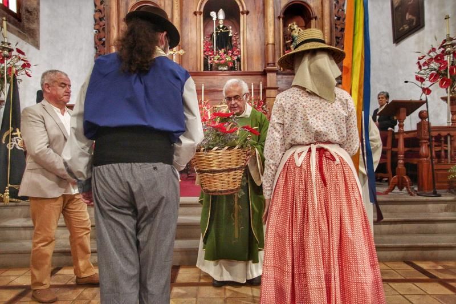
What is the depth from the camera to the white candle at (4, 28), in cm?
459.0
